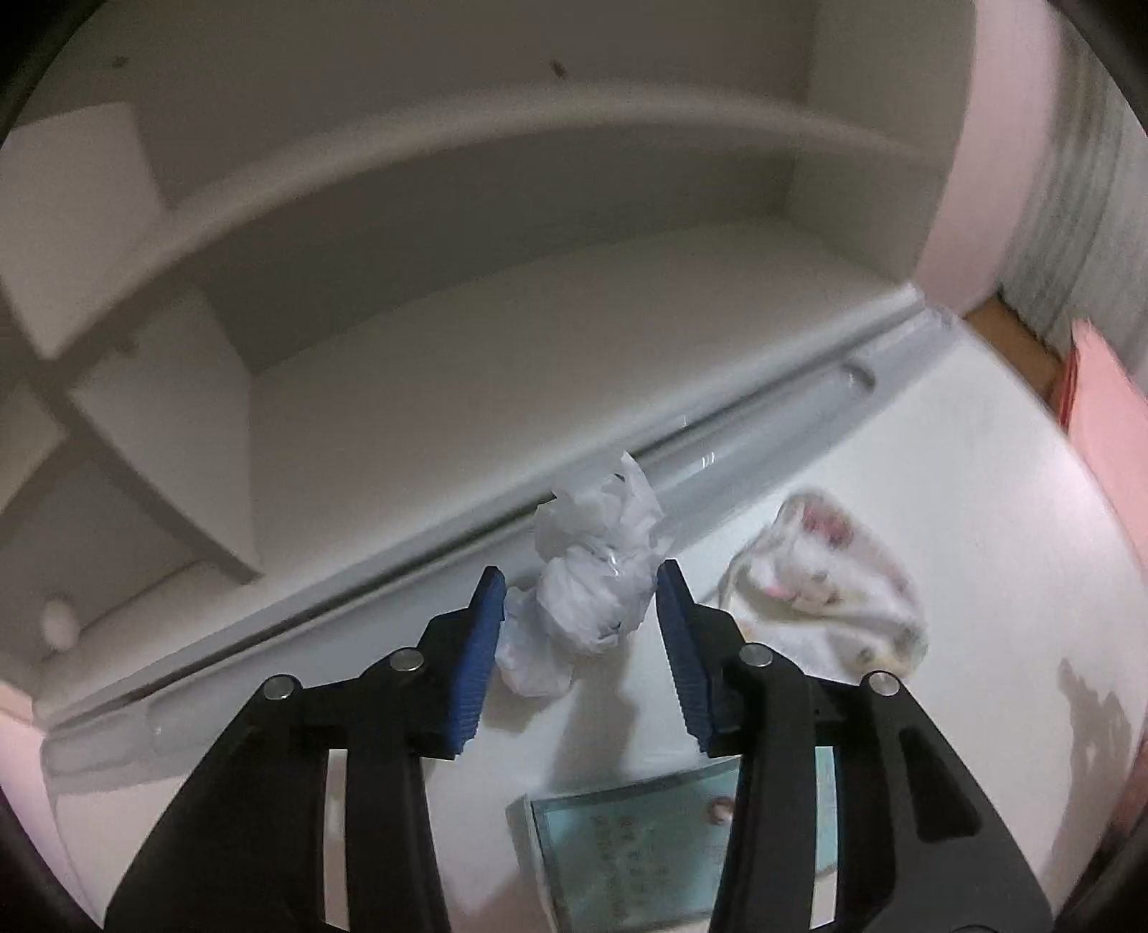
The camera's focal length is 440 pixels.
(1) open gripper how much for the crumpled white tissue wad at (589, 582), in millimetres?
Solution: 30 millimetres.
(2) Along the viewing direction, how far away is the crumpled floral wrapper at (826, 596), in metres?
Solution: 0.143 metres.
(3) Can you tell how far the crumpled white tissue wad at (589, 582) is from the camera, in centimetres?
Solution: 10.6 centimetres.
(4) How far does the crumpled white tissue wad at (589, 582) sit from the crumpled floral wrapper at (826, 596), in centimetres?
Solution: 10.1 centimetres.
